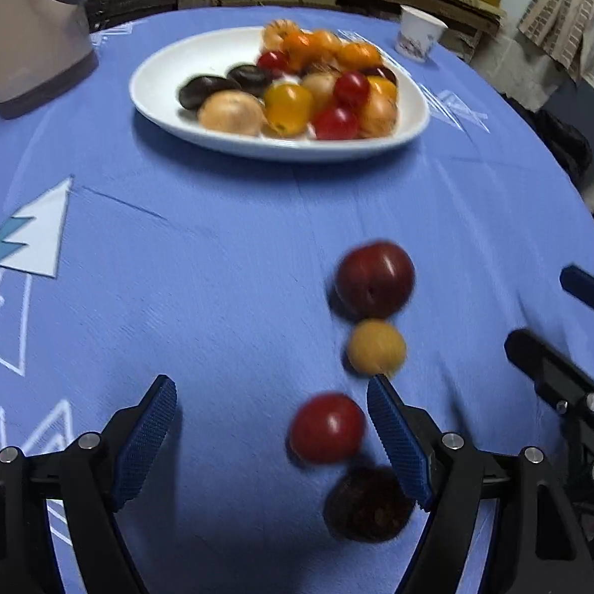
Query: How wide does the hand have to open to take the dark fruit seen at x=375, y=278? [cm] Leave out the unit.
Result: 3.9
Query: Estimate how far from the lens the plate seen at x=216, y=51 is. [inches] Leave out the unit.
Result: 10.0
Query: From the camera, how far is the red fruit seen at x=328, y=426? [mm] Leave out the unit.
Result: 114
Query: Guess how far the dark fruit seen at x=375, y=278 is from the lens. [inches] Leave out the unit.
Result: 5.3
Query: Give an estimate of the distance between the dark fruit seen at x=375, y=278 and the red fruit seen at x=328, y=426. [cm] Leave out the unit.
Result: 6.8
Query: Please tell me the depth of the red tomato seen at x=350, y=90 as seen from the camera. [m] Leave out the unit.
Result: 0.165
